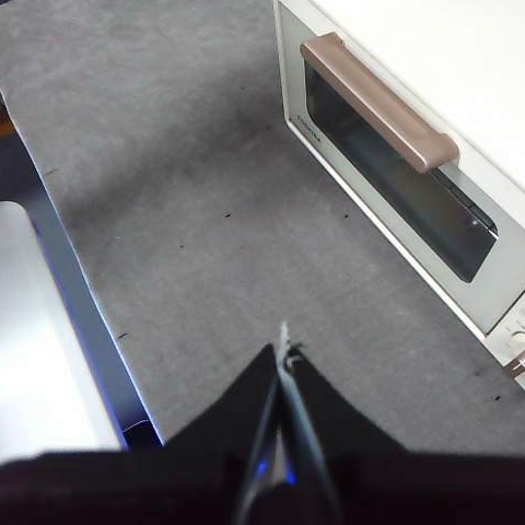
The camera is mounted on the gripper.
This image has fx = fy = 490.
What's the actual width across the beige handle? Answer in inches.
1 inch

